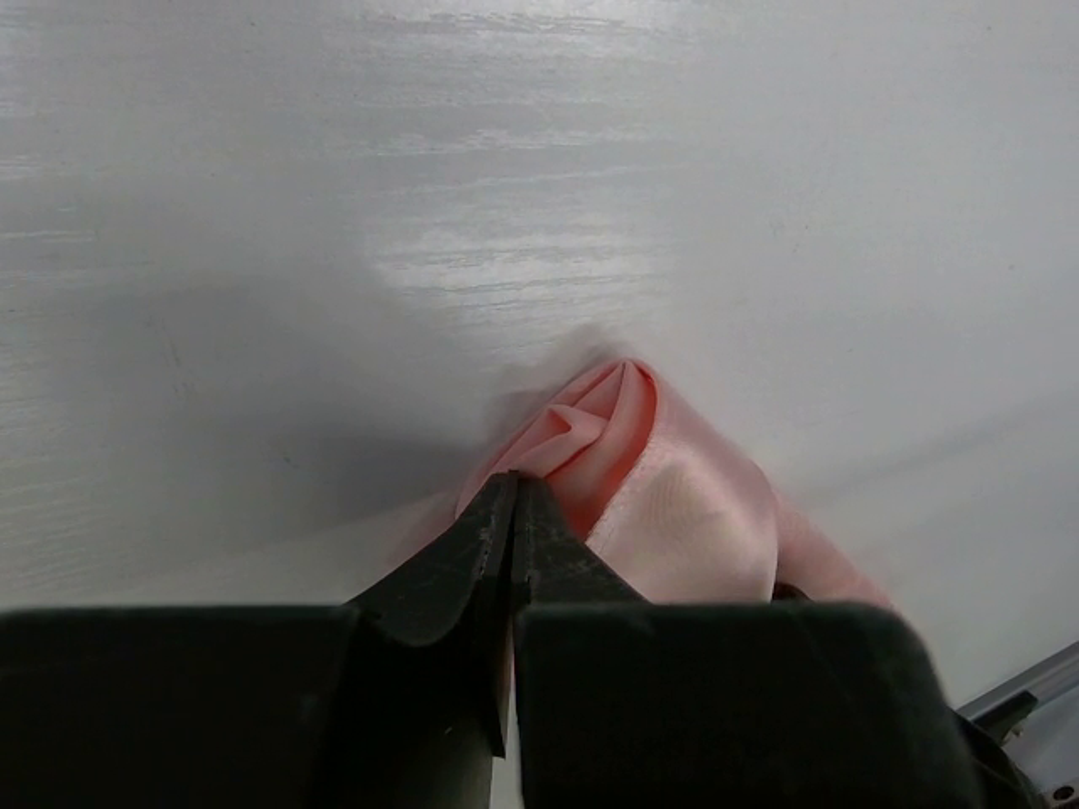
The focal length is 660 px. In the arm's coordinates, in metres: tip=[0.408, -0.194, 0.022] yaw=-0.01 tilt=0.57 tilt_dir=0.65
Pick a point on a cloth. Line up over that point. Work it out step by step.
Cloth: at (661, 496)
Where the gripper would land: (506, 470)
Gap right in the image ≈ 0.030 m
Gap up in the image ≈ -0.005 m
Image right, in the arm's axes = (cos(yaw), sin(yaw)) = (cos(-0.01), sin(-0.01)) = (1.000, -0.010)
Image up, in the arm's axes = (-sin(yaw), cos(yaw)) = (0.010, 1.000)
Move = gap right × image right + gap up × image up = 0.030 × (1.000, -0.010) + (-0.005) × (0.010, 1.000) = (0.030, -0.005) m
New position = tip + move = (0.408, -0.194) + (0.030, -0.005) = (0.438, -0.199) m
Length of the move = √(0.030² + (-0.005)²) = 0.030 m
Lined up before the move (within 0.02 m)? 0.030 ≥ 0.02, so no
